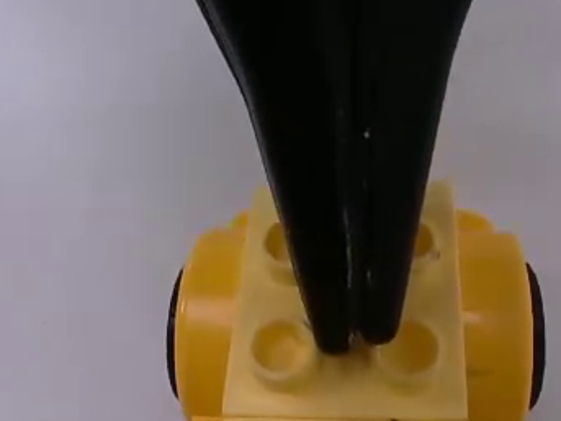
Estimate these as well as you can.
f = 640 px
Give the depth of point 267,349 relative to the camera. Tell me briefly.
Looks like 8.3 cm.
Not the pixel distance, the real one: how far is point 182,184 from point 506,408? Tell me briefly.
I'd say 9.5 cm.
I want to know how far point 463,146 is from the camera. Tell me briefly.
Depth: 15.4 cm.
What distance is point 277,418 from the camera at? Tell me briefly.
7.7 cm from the camera.
I wonder if point 506,408 is further away from the camera than point 182,184. (yes/no)
no
